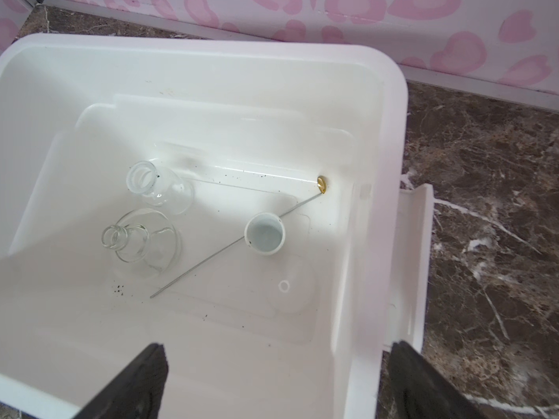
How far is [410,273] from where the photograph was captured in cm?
14.4

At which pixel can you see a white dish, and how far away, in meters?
(265, 234), 0.296 meters

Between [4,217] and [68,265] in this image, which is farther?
[68,265]

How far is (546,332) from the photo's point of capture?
26.0 centimetres

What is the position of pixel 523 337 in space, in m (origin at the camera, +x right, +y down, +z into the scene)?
(0.237, 0.116, 0.261)

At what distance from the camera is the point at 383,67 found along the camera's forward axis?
16.3 centimetres

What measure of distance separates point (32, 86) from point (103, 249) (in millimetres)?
178

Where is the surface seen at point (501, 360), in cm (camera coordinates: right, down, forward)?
(21.5, 13.6, 26.0)

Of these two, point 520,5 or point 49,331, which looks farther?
point 520,5

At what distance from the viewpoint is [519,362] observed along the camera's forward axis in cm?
25.8

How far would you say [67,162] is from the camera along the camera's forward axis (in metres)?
0.256

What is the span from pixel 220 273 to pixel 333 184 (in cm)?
16.9

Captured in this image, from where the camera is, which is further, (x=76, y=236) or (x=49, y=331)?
(x=76, y=236)

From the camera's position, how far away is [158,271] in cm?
33.1

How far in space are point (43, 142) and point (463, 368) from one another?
0.444 meters

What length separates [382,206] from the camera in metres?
0.142

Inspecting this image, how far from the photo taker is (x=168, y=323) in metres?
0.301

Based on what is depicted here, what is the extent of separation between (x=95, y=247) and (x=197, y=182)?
139 mm
